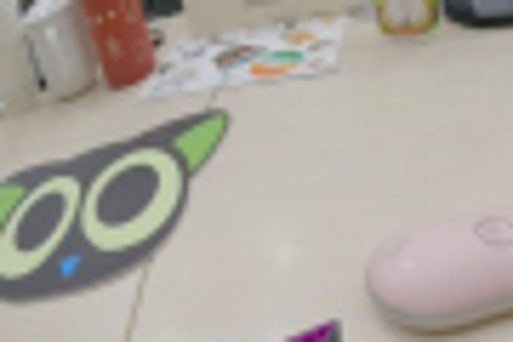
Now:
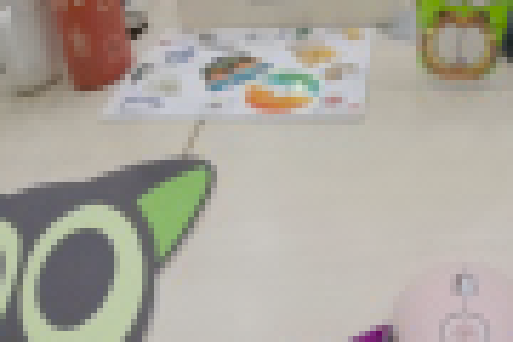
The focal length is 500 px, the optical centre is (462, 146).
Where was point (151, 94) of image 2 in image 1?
[175, 80]
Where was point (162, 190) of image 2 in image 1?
[192, 132]
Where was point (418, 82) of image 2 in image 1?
[379, 43]
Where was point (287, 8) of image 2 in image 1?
[276, 7]
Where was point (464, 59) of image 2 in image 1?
[408, 19]
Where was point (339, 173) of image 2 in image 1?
[320, 104]
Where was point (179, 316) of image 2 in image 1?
[207, 200]
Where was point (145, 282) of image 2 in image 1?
[181, 184]
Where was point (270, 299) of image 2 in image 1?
[272, 179]
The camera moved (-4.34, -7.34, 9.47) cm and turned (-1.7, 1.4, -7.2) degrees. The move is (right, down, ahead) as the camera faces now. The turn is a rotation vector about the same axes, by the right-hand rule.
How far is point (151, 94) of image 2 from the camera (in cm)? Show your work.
Same point in image 1: (175, 80)
Lens distortion: too large to triangulate
Depth ≈ 32.8 cm
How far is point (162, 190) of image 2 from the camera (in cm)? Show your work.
Same point in image 1: (192, 132)
Lens distortion: too large to triangulate
Depth ≈ 25.0 cm
